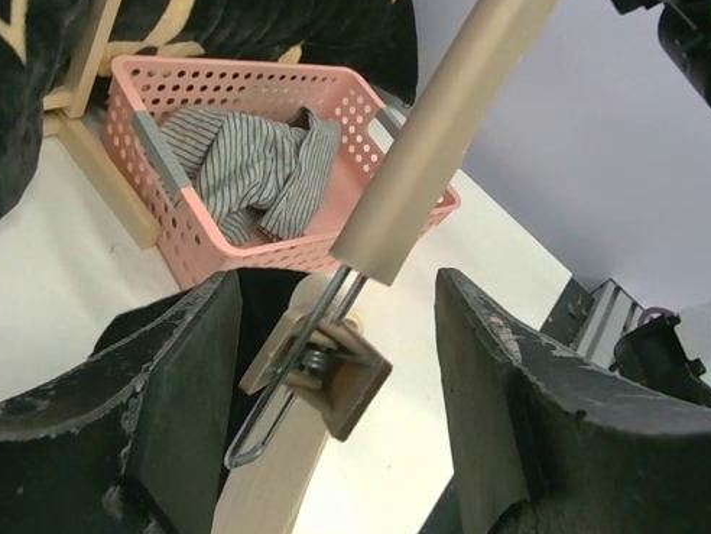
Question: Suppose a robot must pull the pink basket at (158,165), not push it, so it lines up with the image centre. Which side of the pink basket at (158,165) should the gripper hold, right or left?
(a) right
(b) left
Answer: (a)

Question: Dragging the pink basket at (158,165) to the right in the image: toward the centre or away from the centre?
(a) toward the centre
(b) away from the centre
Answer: (a)

